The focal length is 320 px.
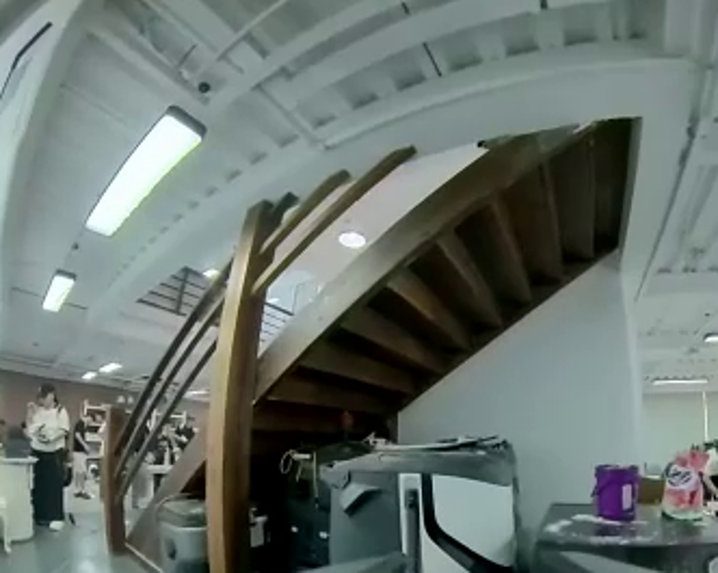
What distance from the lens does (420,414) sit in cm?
226.4

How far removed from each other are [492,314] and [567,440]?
3.199ft

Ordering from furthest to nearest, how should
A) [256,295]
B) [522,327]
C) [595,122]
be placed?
[522,327], [256,295], [595,122]

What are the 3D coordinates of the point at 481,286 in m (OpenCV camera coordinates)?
(0.676, -0.023, 1.793)

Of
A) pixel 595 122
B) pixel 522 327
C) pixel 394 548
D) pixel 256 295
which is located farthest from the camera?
pixel 522 327

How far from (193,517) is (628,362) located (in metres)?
2.76

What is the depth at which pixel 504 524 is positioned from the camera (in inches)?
30.82

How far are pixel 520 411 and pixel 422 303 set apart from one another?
1.04 metres

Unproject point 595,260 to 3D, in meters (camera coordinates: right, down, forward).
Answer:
(1.593, -0.285, 1.935)

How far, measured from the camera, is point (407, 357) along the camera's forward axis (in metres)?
1.90

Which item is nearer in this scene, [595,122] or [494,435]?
[595,122]

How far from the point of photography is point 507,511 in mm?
814

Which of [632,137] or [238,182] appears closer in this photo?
[632,137]

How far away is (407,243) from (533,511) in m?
1.81

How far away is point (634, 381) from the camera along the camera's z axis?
5.039ft

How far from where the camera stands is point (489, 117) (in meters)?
1.26

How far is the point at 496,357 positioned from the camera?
210.4 centimetres

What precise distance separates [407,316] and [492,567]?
128.0cm

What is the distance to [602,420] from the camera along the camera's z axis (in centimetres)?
152.9

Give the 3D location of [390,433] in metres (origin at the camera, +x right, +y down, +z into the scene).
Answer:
(0.201, 1.121, 2.362)

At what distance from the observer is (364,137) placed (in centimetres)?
147.9

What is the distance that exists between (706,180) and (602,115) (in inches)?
40.34

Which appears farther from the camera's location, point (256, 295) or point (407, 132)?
point (256, 295)
